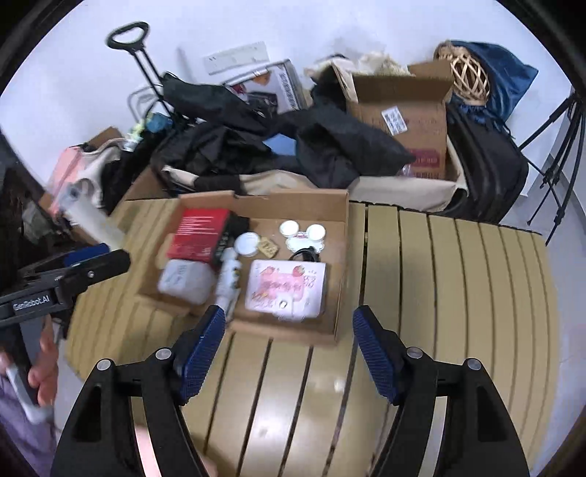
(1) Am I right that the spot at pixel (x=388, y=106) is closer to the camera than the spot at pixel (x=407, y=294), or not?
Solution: No
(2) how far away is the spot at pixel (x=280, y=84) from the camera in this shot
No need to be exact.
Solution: 0.58 m
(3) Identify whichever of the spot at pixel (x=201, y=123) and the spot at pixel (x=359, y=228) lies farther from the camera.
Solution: The spot at pixel (x=201, y=123)
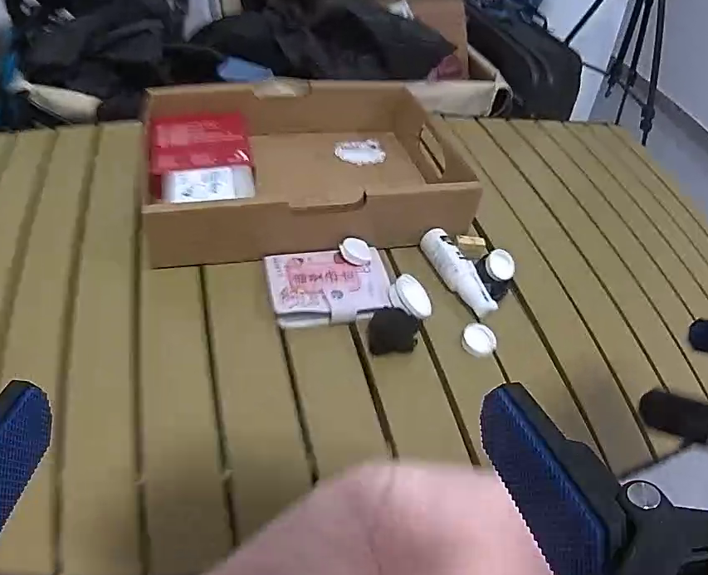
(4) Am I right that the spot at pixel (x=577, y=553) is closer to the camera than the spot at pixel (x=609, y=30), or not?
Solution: Yes
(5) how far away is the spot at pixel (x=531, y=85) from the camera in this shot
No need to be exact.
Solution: 0.72 m
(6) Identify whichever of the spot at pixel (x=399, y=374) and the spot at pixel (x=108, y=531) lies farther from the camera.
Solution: The spot at pixel (x=399, y=374)
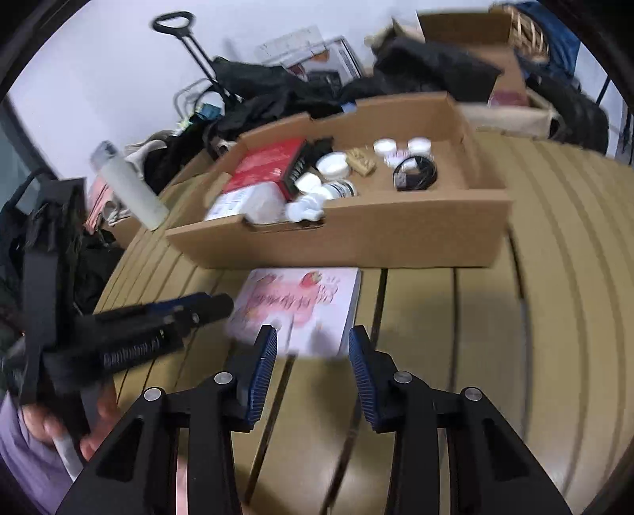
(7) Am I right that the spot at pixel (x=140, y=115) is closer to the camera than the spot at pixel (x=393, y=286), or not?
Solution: No
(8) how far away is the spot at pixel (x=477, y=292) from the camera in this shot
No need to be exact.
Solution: 0.15 m
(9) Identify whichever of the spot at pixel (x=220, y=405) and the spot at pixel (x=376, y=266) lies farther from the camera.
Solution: The spot at pixel (x=376, y=266)
